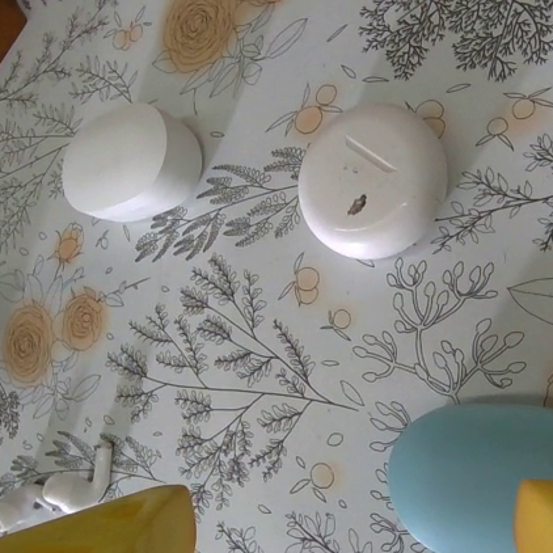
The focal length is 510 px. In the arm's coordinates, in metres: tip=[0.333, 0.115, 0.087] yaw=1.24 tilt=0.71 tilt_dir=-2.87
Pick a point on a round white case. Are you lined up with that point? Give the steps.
Round white case: at (371, 178)
Going straight down, the gripper lands at: (431, 468)
Offset right in the picture ≈ -0.016 m
Offset up in the picture ≈ 0.083 m
Picture right, in the arm's axes = (cos(yaw), sin(yaw)) = (cos(1.24), sin(1.24)) = (0.325, 0.946)
Picture up, in the arm's axes = (-sin(yaw), cos(yaw)) = (-0.946, 0.325)
Move = offset right × picture right + offset up × picture up = -0.016 × (0.325, 0.946) + 0.083 × (-0.946, 0.325) = (-0.084, 0.012) m
New position = tip + move = (0.333, 0.115) + (-0.084, 0.012) = (0.249, 0.127) m
Distance to move = √((-0.084)² + 0.012²) = 0.085 m
Lined up (within 0.02 m)? 0.085 ≥ 0.02, so no
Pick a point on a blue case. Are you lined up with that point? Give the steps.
Blue case: at (502, 484)
Going straight down, the gripper lands at: (431, 468)
Offset right in the picture ≈ 0.018 m
Offset up in the picture ≈ -0.003 m
Picture right, in the arm's axes = (cos(yaw), sin(yaw)) = (cos(1.24), sin(1.24)) = (0.325, 0.946)
Picture up, in the arm's axes = (-sin(yaw), cos(yaw)) = (-0.946, 0.325)
Move = offset right × picture right + offset up × picture up = 0.018 × (0.325, 0.946) + (-0.003) × (-0.946, 0.325) = (0.009, 0.016) m
New position = tip + move = (0.333, 0.115) + (0.009, 0.016) = (0.342, 0.131) m
Distance to move = √(0.009² + 0.016²) = 0.018 m
Lined up (within 0.02 m)? 0.018 < 0.02, so yes
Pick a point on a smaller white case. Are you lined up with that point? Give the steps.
Smaller white case: at (133, 160)
Going straight down, the gripper lands at: (431, 468)
Offset right in the picture ≈ -0.111 m
Offset up in the picture ≈ 0.108 m
Picture right, in the arm's axes = (cos(yaw), sin(yaw)) = (cos(1.24), sin(1.24)) = (0.325, 0.946)
Picture up, in the arm's axes = (-sin(yaw), cos(yaw)) = (-0.946, 0.325)
Move = offset right × picture right + offset up × picture up = -0.111 × (0.325, 0.946) + 0.108 × (-0.946, 0.325) = (-0.138, -0.070) m
New position = tip + move = (0.333, 0.115) + (-0.138, -0.070) = (0.195, 0.045) m
Distance to move = √((-0.138)² + (-0.070)²) = 0.155 m
Lined up (within 0.02 m)? 0.155 ≥ 0.02, so no
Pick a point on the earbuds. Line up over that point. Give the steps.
Earbuds: at (54, 493)
Going straight down, the gripper lands at: (431, 468)
Offset right in the picture ≈ -0.162 m
Offset up in the picture ≈ -0.021 m
Picture right, in the arm's axes = (cos(yaw), sin(yaw)) = (cos(1.24), sin(1.24)) = (0.325, 0.946)
Picture up, in the arm's axes = (-sin(yaw), cos(yaw)) = (-0.946, 0.325)
Move = offset right × picture right + offset up × picture up = -0.162 × (0.325, 0.946) + (-0.021) × (-0.946, 0.325) = (-0.033, -0.160) m
New position = tip + move = (0.333, 0.115) + (-0.033, -0.160) = (0.300, -0.045) m
Distance to move = √((-0.033)² + (-0.160)²) = 0.163 m
Already lined up (within 0.02 m)? 0.163 ≥ 0.02, so no
